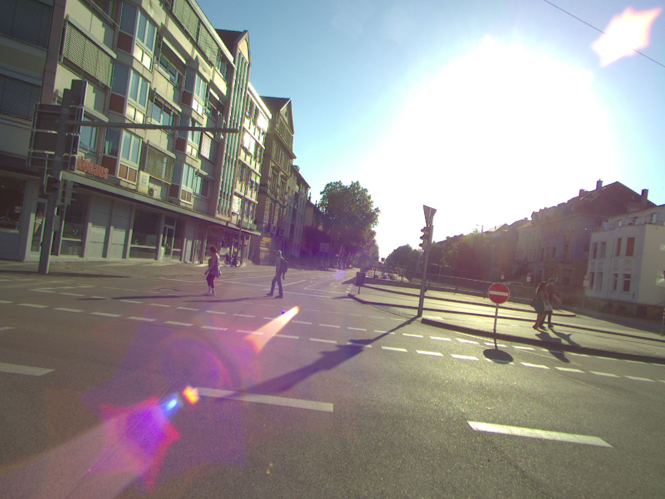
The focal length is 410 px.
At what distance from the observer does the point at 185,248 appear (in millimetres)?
30711

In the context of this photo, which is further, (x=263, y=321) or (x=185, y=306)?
(x=185, y=306)

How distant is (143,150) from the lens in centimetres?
2412

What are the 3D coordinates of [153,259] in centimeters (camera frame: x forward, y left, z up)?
(2668, 1139, -65)

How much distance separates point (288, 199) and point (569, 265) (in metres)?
44.3

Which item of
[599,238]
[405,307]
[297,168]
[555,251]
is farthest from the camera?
[297,168]

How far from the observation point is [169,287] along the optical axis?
1500 cm

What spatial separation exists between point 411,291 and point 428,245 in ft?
53.0

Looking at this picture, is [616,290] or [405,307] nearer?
[405,307]

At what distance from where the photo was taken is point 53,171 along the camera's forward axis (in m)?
14.6

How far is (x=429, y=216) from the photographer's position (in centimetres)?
1496

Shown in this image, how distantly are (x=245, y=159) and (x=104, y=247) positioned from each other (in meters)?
20.8

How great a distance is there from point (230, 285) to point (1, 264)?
839 cm

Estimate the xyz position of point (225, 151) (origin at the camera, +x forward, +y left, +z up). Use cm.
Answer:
(3464, 877, 782)

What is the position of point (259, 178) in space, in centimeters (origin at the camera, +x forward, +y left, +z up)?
(4548, 798, 742)

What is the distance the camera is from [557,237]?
64.5m

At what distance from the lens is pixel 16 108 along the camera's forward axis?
16189 mm

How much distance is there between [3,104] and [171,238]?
16.9 meters

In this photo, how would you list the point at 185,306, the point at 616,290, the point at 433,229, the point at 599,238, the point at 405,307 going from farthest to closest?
1. the point at 599,238
2. the point at 616,290
3. the point at 405,307
4. the point at 433,229
5. the point at 185,306

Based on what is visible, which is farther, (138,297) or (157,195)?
(157,195)

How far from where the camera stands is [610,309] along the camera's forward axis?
41587 millimetres

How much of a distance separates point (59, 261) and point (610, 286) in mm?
50354

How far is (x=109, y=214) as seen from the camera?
21940mm
